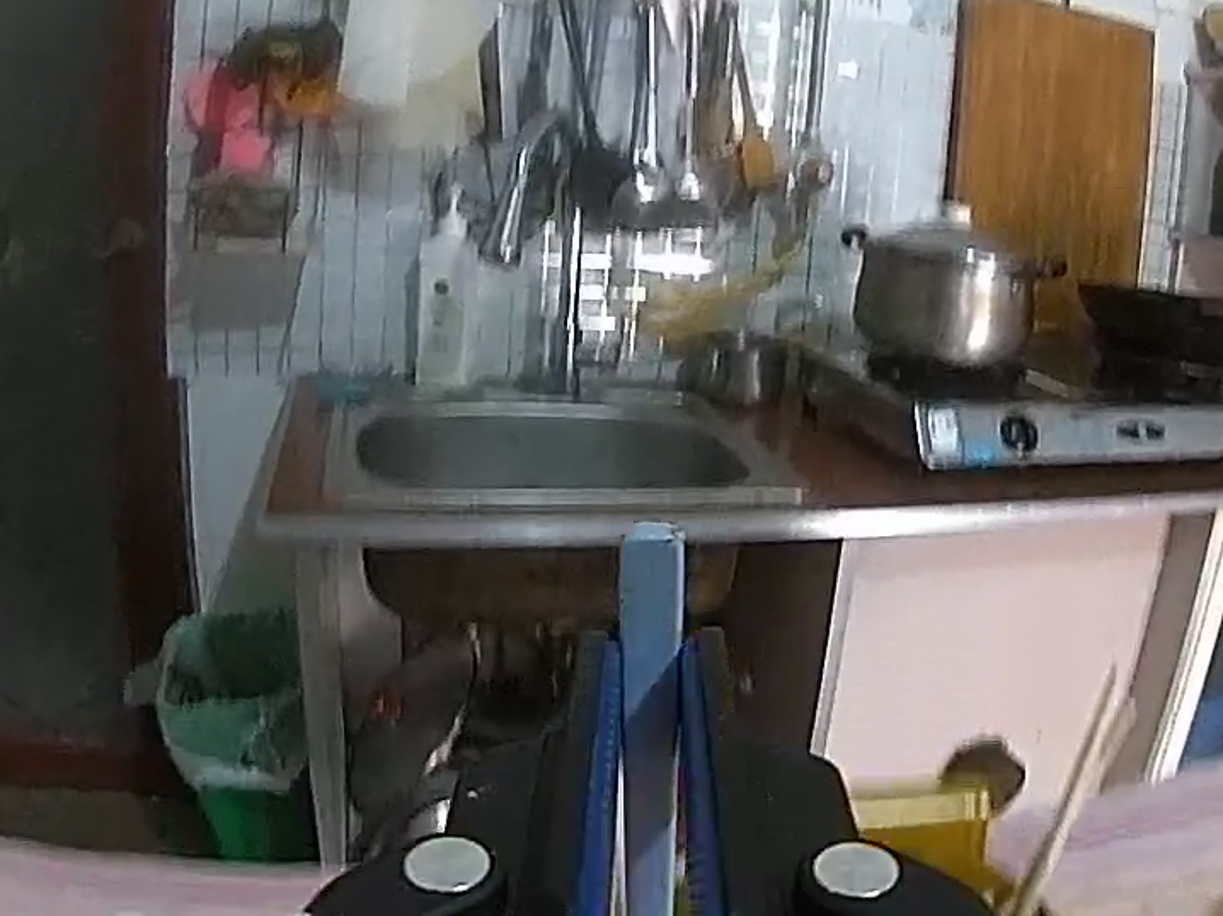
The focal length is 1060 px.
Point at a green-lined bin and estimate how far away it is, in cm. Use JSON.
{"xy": [241, 721], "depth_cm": 121.4}
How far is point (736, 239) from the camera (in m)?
1.58
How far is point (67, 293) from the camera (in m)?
1.40
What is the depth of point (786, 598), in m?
1.20
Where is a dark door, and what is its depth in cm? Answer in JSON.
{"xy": [11, 244], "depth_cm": 135.7}
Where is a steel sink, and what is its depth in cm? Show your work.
Position in the image: (556, 457)
Edges: (329, 455), (766, 451)
Size in pixels = √((766 − 329)² + (455 − 451)²) = 437 px
True size ≈ 52.4 cm
Distance from the camera = focal length × true size ÷ size in pixels = 1060 × 52.4 ÷ 437 = 127.1 cm
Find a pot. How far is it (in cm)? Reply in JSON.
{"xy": [942, 295], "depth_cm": 128.9}
